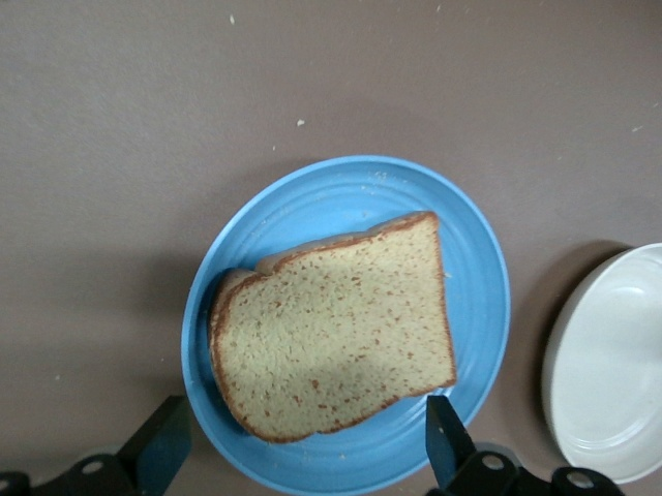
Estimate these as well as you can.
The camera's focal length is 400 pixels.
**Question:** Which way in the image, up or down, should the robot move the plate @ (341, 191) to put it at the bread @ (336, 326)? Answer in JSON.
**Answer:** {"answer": "down"}

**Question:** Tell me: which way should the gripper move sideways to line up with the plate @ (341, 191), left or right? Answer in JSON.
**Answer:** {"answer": "right"}

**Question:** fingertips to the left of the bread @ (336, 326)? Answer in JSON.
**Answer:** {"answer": true}

